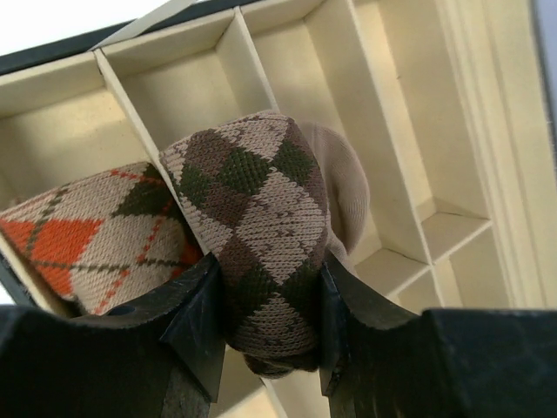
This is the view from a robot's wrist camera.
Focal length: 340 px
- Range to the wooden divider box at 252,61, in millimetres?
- Looks like 154mm.
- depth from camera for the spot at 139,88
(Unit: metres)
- The spot at 139,88 sits about 0.167m away.
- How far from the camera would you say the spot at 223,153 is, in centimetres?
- 10.4cm, roughly.
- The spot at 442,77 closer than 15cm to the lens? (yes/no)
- no
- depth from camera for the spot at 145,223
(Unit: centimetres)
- Maybe 12.8cm.
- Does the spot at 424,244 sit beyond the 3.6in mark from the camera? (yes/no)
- yes
